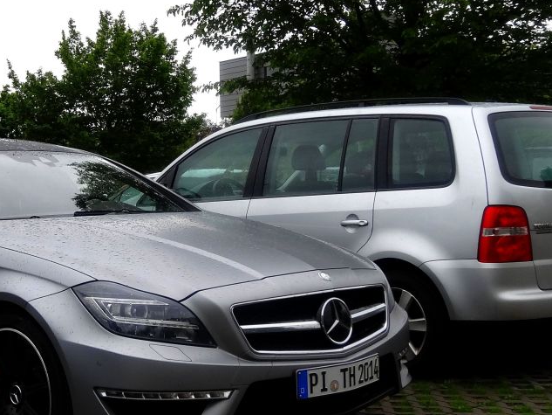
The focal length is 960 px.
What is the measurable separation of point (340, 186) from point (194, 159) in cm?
151

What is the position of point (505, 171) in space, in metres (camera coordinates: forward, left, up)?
(5.87, -1.36, 0.21)

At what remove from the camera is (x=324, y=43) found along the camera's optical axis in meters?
14.9

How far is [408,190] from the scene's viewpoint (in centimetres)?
617

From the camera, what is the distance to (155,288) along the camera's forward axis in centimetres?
388

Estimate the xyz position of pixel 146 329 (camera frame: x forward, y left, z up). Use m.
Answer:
(3.81, 0.52, -0.49)

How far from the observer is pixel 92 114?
115ft

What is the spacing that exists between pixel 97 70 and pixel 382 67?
2197cm

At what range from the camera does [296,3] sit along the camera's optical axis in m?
15.0

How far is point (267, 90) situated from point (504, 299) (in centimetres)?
1078

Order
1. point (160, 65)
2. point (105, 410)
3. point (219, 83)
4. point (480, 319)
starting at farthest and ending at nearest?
point (160, 65)
point (219, 83)
point (480, 319)
point (105, 410)

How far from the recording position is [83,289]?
3.88 metres

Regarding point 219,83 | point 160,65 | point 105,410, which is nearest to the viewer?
point 105,410

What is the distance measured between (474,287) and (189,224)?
185 cm

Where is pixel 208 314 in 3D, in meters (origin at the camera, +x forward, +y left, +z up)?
(3.87, 0.27, -0.43)

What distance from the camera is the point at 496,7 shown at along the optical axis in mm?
14018

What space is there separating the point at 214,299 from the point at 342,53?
444 inches

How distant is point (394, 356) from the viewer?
4565 mm

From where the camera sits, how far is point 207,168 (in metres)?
7.45

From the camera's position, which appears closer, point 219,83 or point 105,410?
point 105,410

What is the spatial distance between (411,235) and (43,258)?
8.88 ft

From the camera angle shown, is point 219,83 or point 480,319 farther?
point 219,83

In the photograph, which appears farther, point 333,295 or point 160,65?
point 160,65
